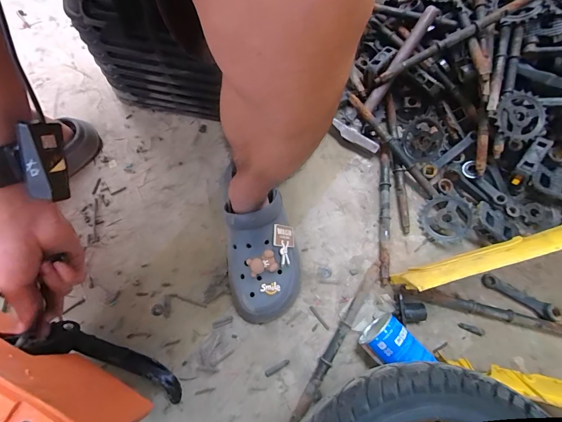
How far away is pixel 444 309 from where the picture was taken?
0.527 m

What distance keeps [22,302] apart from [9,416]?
123 mm

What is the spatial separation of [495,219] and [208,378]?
53.0cm

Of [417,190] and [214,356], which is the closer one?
[214,356]

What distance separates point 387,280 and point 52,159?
480 mm

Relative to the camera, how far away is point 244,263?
476 mm

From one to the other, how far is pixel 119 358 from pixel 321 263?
1.074ft

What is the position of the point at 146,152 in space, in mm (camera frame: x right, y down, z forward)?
(-248, -107, 585)

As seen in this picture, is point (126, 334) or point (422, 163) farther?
point (422, 163)

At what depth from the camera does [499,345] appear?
1.684ft

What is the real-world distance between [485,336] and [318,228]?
31.5 centimetres

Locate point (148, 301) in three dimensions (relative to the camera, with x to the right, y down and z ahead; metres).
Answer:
(-0.209, 0.142, 0.502)

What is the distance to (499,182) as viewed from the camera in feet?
1.920

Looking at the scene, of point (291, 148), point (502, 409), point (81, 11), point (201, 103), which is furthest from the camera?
point (201, 103)

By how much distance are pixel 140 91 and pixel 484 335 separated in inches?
27.72

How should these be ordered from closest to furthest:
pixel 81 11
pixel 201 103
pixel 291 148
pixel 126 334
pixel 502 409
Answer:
pixel 291 148, pixel 502 409, pixel 81 11, pixel 126 334, pixel 201 103

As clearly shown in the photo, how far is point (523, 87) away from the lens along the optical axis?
0.539 meters

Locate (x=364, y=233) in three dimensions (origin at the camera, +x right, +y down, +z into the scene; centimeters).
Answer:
(14.6, 4.0, 56.5)

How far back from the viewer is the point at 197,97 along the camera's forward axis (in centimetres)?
53.4

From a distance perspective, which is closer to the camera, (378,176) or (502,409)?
(502,409)

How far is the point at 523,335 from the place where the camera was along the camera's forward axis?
518 mm

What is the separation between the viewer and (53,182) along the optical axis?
0.286 meters

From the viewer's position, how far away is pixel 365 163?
1.994 feet
